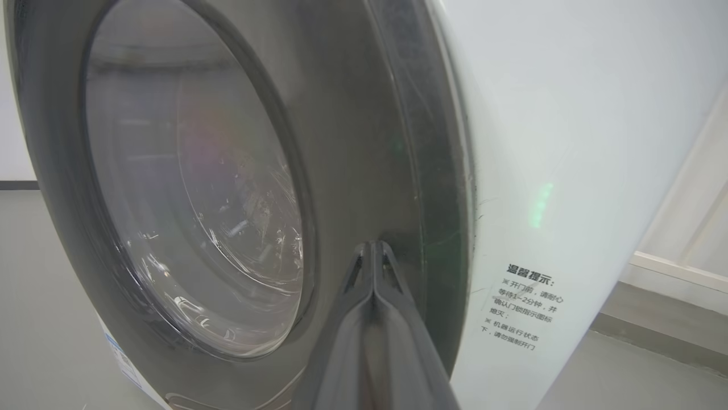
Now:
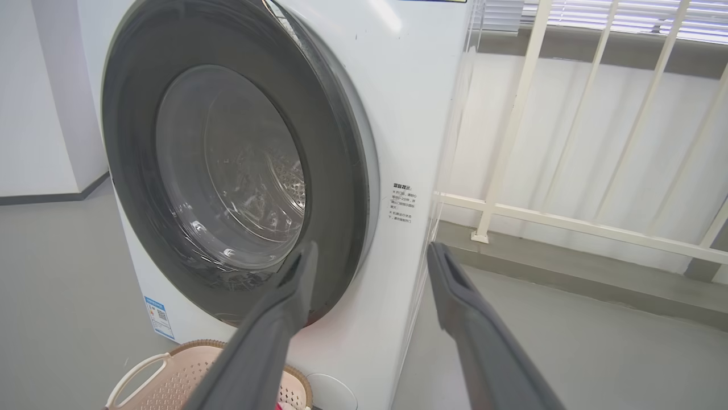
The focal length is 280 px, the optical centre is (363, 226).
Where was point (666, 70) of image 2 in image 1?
out of view
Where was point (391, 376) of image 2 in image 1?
out of view
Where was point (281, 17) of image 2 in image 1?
out of view
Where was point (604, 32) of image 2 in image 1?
out of view
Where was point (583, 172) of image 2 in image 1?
out of view
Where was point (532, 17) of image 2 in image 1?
out of view
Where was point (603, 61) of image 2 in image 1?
out of view
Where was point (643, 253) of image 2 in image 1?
out of view
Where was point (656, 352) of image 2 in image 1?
out of view
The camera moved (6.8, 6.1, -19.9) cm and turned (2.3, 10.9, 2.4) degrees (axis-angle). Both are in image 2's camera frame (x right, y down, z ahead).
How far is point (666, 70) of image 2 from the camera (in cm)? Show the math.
Match in image 1: out of view, so can't triangulate
Depth ≈ 91.0 cm
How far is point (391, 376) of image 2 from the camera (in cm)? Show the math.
Match in image 1: out of view, so can't triangulate
Depth ≈ 46.1 cm
